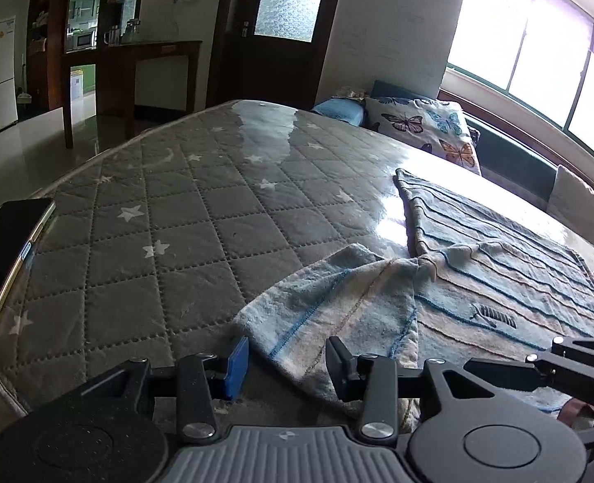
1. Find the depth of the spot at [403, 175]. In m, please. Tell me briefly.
Estimated at 0.441 m.
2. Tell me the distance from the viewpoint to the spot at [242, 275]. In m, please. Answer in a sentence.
It's 0.224 m away.
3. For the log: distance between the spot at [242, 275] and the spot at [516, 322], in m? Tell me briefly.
Roughly 0.259 m in a straight line.
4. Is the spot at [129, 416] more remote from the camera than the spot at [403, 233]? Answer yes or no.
no
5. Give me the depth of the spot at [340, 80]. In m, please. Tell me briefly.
1.840 m from the camera.
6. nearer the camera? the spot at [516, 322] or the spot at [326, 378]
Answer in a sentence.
The spot at [326, 378] is in front.
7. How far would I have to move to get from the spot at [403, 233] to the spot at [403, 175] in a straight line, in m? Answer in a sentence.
The distance is about 0.163 m.
